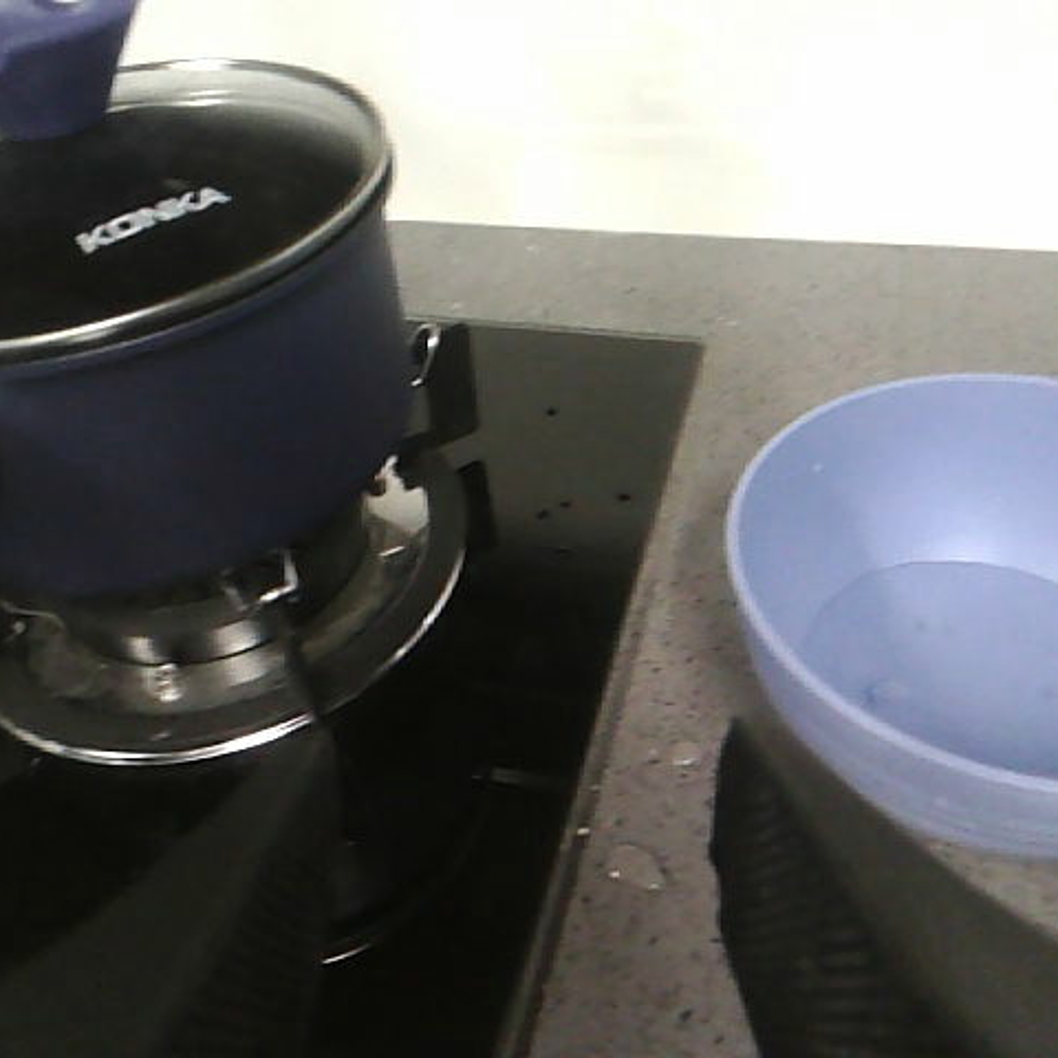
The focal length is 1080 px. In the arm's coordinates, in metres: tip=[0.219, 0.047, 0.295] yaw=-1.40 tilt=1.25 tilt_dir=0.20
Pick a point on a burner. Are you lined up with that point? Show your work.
Burner: pixel (208, 671)
Where the gripper would land if lowered straight down: below the image
Error right in the image: about -0.118 m
Error up in the image: about 0.168 m
Image right, in the arm's axes = (cos(yaw), sin(yaw)) = (cos(-1.40), sin(-1.40)) = (0.170, -0.985)
Image up, in the arm's axes = (-sin(yaw), cos(yaw)) = (0.985, 0.170)
Move = error right * image right + error up * image up = -0.118 * (0.170, -0.985) + 0.168 * (0.985, 0.170) = (0.145, 0.145) m
Goal = tip + move = (0.219, 0.047) + (0.145, 0.145) = (0.364, 0.192) m
Length of the move = sqrt(0.145^2 + 0.145^2) = 0.205 m
Lined up (within 0.02 m)? 0.205 >= 0.02, so no
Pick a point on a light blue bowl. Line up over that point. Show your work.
Light blue bowl: pixel (981, 560)
Where the gripper would land if lowered straight down: below the image
Error right in the image: about 0.134 m
Error up in the image: about 0.188 m
Image right, in the arm's axes = (cos(yaw), sin(yaw)) = (cos(-1.40), sin(-1.40)) = (0.170, -0.985)
Image up, in the arm's axes = (-sin(yaw), cos(yaw)) = (0.985, 0.170)
Move = error right * image right + error up * image up = 0.134 * (0.170, -0.985) + 0.188 * (0.985, 0.170) = (0.208, -0.100) m
Goal = tip + move = (0.219, 0.047) + (0.208, -0.100) = (0.427, -0.053) m
Length of the move = sqrt(0.208^2 + (-0.100)^2) = 0.231 m
Lined up before moving (within 0.02 m)? 0.231 >= 0.02, so no
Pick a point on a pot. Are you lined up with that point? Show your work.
Pot: pixel (115, 336)
Where the gripper would land if lowered straight down: below the image
Error right in the image: about -0.093 m
Error up in the image: about 0.145 m
Image right, in the arm's axes = (cos(yaw), sin(yaw)) = (cos(-1.40), sin(-1.40)) = (0.170, -0.985)
Image up, in the arm's axes = (-sin(yaw), cos(yaw)) = (0.985, 0.170)
Move = error right * image right + error up * image up = -0.093 * (0.170, -0.985) + 0.145 * (0.985, 0.170) = (0.127, 0.116) m
Goal = tip + move = (0.219, 0.047) + (0.127, 0.116) = (0.346, 0.163) m
Length of the move = sqrt(0.127^2 + 0.116^2) = 0.172 m
Lined up (within 0.02 m)? 0.172 >= 0.02, so no
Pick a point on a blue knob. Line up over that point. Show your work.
Blue knob: pixel (31, 65)
Where the gripper would land if lowered straight down: below the image
Error right in the image: about -0.113 m
Error up in the image: about 0.200 m
Image right, in the arm's axes = (cos(yaw), sin(yaw)) = (cos(-1.40), sin(-1.40)) = (0.170, -0.985)
Image up, in the arm's axes = (-sin(yaw), cos(yaw)) = (0.985, 0.170)
Move = error right * image right + error up * image up = -0.113 * (0.170, -0.985) + 0.200 * (0.985, 0.170) = (0.178, 0.145) m
Goal = tip + move = (0.219, 0.047) + (0.178, 0.145) = (0.397, 0.192) m
Length of the move = sqrt(0.178^2 + 0.145^2) = 0.230 m
Lined up before moving (within 0.02 m)? 0.230 >= 0.02, so no
